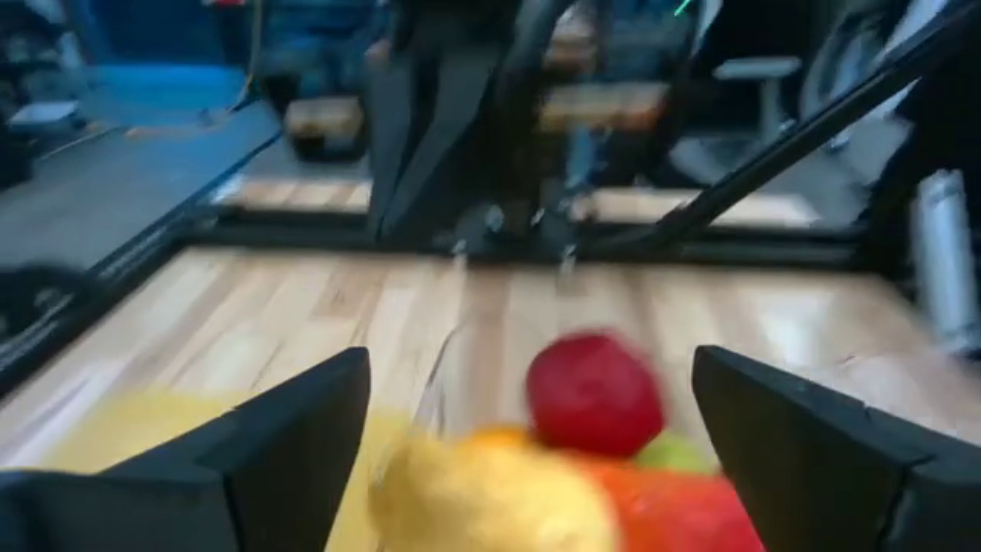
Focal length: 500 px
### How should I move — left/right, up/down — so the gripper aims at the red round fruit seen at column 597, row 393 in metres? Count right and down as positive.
0.033, 0.062

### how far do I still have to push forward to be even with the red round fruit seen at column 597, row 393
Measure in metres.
0.086

